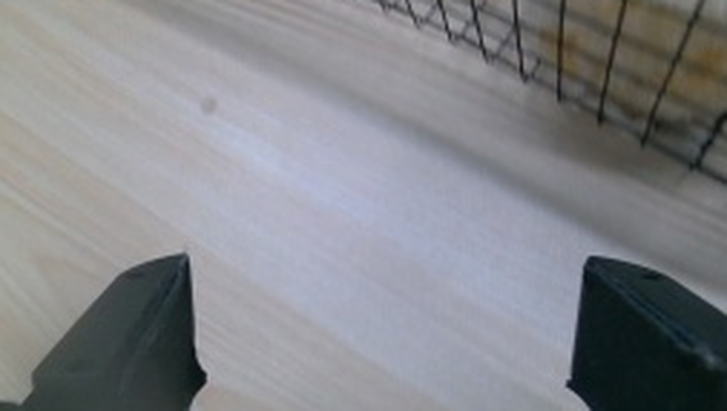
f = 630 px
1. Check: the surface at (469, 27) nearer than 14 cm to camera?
no
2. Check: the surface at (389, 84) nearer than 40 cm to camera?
yes
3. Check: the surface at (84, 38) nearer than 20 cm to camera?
no
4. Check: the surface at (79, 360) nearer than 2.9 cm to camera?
no
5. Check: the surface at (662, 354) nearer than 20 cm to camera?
yes
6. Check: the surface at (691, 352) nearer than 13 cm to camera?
yes
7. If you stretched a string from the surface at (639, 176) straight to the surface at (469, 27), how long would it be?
7.1 cm
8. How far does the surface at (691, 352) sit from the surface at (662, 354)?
0.6 cm
